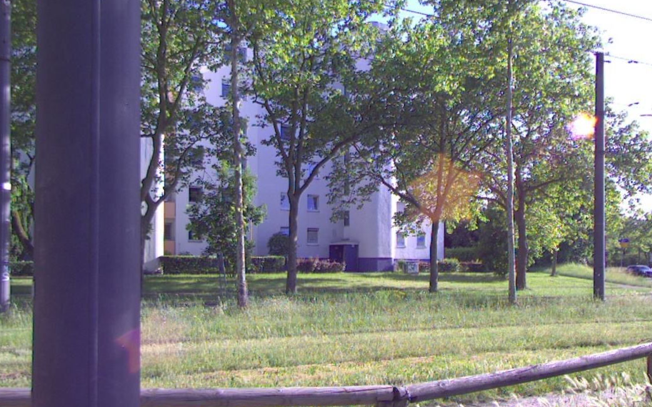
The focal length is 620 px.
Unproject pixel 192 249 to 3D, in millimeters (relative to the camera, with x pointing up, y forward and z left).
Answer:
(-3401, 46746, 10115)

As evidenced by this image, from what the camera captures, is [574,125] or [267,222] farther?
[267,222]

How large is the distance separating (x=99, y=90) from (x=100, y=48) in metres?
0.12

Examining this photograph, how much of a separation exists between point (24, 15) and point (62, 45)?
0.46 feet

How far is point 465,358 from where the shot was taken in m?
8.07

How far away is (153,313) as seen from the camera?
38.0 feet

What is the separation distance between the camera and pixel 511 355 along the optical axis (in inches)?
338

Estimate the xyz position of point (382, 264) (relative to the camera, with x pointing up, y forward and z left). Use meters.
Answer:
(-5.00, 51.97, -4.86)

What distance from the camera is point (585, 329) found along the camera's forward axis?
11144 mm

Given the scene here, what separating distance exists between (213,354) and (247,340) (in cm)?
187

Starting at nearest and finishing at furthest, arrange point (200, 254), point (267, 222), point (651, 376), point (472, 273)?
point (651, 376) < point (200, 254) < point (472, 273) < point (267, 222)

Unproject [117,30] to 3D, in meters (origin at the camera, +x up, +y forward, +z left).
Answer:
(0.51, 1.96, 0.65)

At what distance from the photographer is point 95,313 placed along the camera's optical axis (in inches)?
517

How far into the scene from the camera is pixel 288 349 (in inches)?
340

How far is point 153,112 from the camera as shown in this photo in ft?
75.1

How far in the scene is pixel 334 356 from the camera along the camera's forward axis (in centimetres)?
849

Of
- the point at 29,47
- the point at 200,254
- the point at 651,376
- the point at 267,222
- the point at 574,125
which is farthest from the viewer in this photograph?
the point at 267,222

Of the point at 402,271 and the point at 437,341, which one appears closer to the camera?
the point at 437,341

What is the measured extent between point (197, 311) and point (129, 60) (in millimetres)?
12650

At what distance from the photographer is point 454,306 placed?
47.8 feet

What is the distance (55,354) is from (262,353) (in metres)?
2.65

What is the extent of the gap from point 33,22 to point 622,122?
114ft

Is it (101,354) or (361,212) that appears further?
(361,212)
